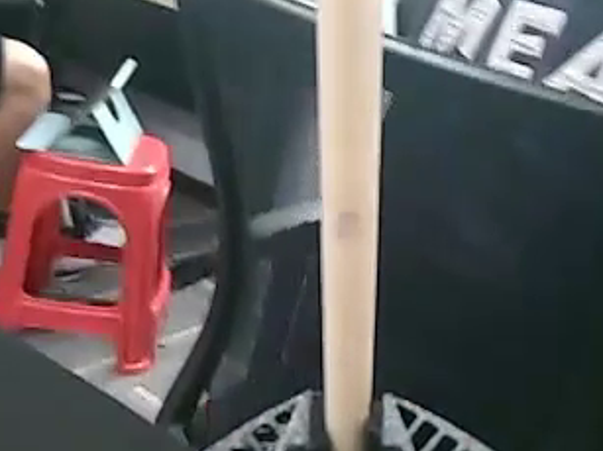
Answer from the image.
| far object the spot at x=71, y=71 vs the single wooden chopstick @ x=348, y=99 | The spot at x=71, y=71. |
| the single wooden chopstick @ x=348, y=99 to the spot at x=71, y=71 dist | 2.13 meters. |
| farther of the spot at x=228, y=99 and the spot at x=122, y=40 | The spot at x=122, y=40. |
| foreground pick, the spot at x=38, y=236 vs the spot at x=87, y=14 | The spot at x=38, y=236. |
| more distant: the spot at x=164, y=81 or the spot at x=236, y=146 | The spot at x=164, y=81. |
